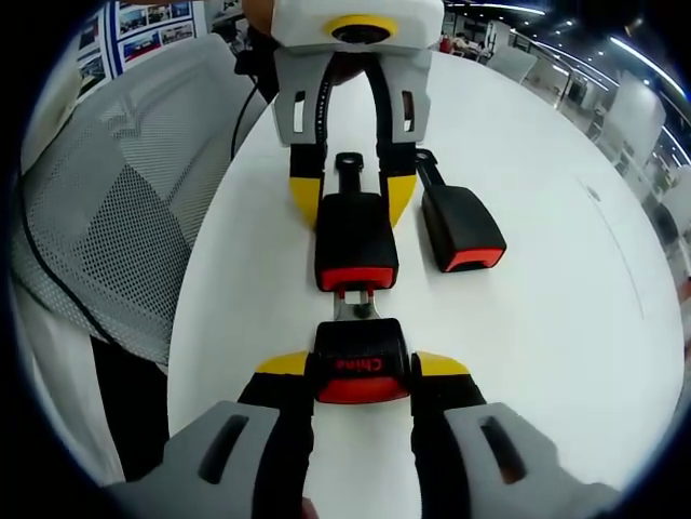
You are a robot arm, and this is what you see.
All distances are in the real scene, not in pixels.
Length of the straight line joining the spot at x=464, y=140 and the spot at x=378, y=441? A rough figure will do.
around 36 centimeters
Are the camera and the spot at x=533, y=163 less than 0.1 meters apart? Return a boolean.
false
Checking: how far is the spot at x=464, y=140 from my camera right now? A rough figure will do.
around 27 centimeters
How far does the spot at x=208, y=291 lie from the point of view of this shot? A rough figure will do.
around 15 centimeters
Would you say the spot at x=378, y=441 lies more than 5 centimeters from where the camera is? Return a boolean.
true
